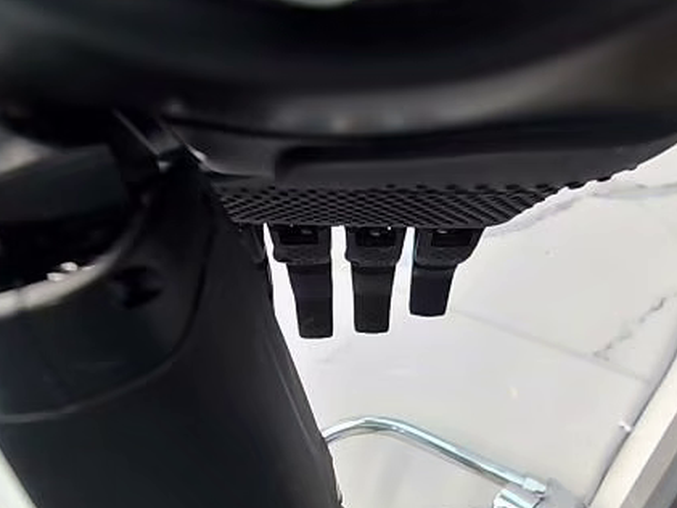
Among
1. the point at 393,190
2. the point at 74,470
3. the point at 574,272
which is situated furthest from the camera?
the point at 574,272

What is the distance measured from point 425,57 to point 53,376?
2.00 inches

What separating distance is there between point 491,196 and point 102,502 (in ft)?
0.23

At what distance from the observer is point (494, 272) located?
17.93 inches

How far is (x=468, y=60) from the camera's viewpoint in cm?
5.2

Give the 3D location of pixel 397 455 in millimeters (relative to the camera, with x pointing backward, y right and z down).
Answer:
(-484, 62, 209)

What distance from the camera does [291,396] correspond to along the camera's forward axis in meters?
0.07

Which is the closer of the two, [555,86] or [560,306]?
[555,86]

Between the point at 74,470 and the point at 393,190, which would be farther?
the point at 393,190

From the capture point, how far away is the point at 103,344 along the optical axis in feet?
0.17

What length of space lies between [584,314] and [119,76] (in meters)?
0.47

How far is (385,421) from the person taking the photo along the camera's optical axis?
0.48 meters

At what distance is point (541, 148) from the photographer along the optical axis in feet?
0.20

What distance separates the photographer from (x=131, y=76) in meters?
0.05

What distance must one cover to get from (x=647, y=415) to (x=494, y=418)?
135 millimetres

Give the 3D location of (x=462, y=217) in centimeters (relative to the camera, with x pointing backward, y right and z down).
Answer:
(-9.3, 2.4, -0.7)

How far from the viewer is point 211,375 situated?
0.06 metres

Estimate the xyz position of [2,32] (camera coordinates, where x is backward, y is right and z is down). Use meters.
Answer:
(-0.046, -0.030, -0.019)

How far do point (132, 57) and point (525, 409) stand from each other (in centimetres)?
48.6

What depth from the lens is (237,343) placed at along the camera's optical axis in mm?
63

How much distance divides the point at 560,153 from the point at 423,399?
17.58 inches

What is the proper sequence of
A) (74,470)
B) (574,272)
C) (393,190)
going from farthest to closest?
1. (574,272)
2. (393,190)
3. (74,470)

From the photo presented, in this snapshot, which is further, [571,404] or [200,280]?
[571,404]
